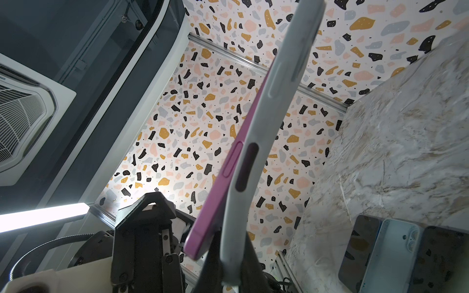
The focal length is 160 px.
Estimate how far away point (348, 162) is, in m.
0.568
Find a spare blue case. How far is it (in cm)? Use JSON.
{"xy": [391, 253], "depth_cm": 29.3}
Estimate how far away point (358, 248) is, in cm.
35.4
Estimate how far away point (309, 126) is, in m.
0.854
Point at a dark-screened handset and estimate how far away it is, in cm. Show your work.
Location: (360, 253)
Edge pixels: (346, 249), (369, 257)
Span in the image = sqrt((369 - 346)^2 + (257 - 249)^2) = 24 px
Physical span: about 5.0 cm
Depth = focal length * physical span / span in the image = 160 * 5.0 / 24 = 33.3 cm
